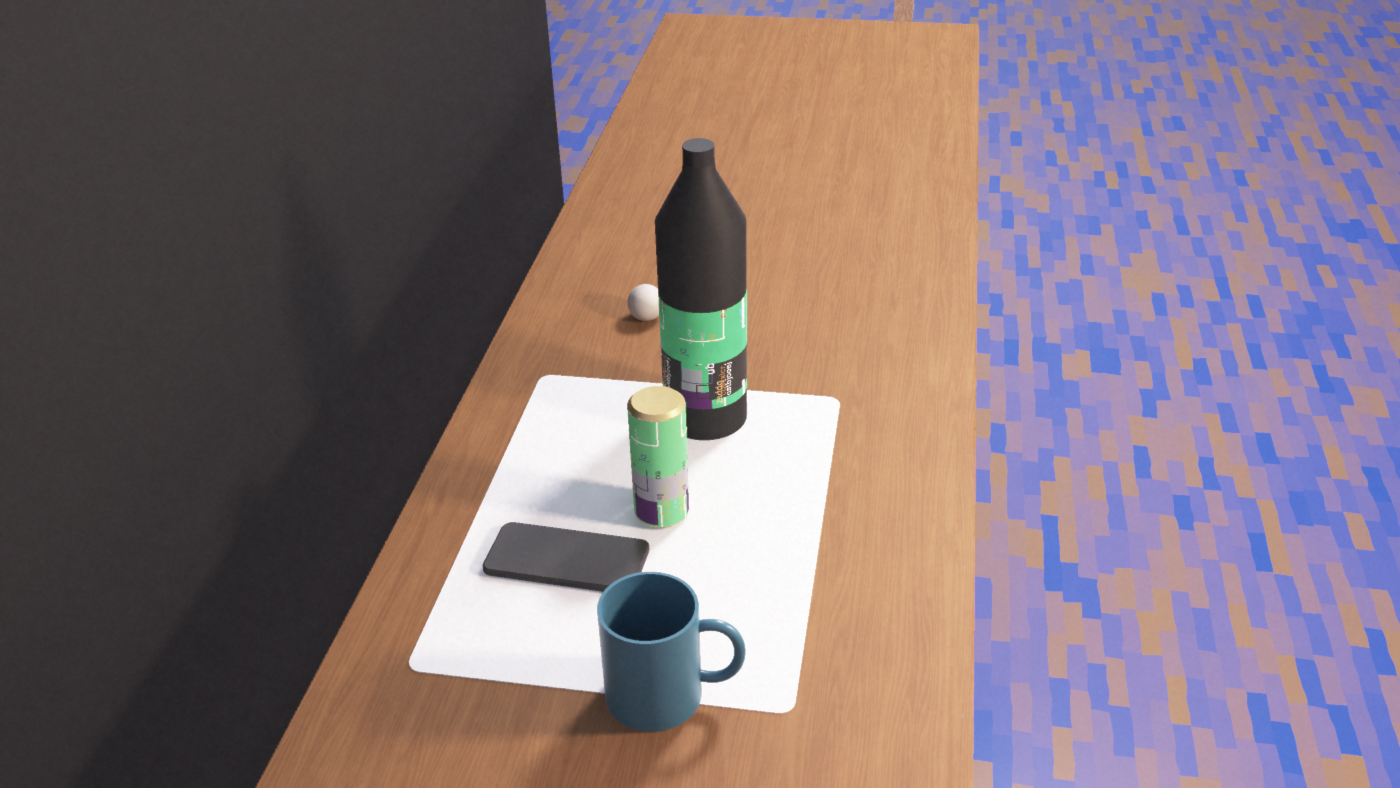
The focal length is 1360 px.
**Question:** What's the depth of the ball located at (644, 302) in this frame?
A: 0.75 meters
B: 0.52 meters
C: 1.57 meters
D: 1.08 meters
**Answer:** C

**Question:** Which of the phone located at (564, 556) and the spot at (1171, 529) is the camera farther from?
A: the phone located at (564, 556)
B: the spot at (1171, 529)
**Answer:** B

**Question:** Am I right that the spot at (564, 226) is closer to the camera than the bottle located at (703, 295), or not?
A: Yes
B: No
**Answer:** B

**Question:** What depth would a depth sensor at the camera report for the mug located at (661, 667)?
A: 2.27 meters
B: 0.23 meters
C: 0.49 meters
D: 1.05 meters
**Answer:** D

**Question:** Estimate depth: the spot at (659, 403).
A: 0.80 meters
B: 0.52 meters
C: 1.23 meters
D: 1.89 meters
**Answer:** C

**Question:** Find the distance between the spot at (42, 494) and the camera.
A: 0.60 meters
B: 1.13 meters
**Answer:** B

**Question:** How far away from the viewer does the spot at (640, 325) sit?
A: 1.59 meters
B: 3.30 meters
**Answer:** A

